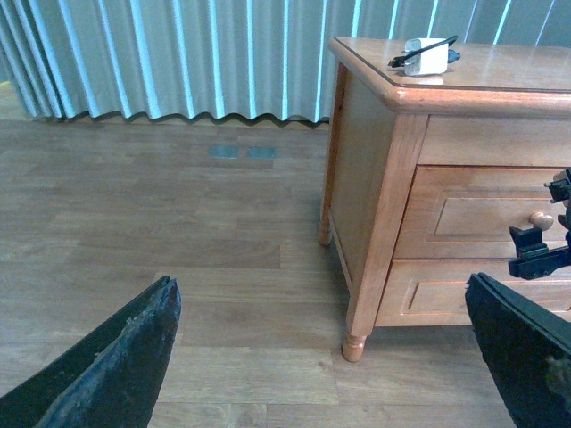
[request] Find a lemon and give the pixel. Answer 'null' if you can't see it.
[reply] null
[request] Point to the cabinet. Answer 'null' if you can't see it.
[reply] (376,134)
